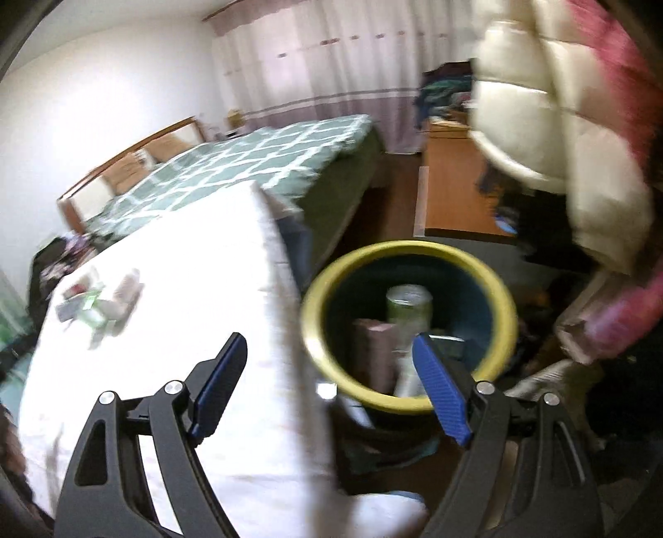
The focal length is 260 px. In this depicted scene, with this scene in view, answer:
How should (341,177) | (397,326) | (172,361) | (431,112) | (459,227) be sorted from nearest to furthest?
(172,361), (397,326), (459,227), (341,177), (431,112)

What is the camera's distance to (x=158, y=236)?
1.343 feet

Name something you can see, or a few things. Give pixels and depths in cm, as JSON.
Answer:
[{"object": "green can", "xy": [408, 306], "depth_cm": 34.2}, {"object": "pink carton", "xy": [375, 352], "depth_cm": 36.2}, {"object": "bin", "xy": [410, 255], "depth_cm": 34.7}, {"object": "wooden desk", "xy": [450, 199], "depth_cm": 66.0}]

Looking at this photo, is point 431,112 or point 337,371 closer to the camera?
point 337,371

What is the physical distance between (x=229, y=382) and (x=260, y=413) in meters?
0.096

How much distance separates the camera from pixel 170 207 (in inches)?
44.91

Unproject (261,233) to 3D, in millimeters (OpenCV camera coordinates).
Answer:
(-94, -52, 345)

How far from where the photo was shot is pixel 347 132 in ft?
4.721

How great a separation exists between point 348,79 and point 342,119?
993 millimetres

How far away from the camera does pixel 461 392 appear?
67mm

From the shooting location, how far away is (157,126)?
79.96 inches

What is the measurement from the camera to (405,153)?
2.630 m

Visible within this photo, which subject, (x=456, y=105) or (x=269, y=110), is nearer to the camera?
(x=456, y=105)

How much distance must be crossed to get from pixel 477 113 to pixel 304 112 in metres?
2.890

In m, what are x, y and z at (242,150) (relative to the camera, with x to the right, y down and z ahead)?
(-0.663, -0.930, 1.722)

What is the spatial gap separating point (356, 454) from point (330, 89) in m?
3.154

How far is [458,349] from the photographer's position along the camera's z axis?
0.335 metres

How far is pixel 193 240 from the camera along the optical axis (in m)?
0.372
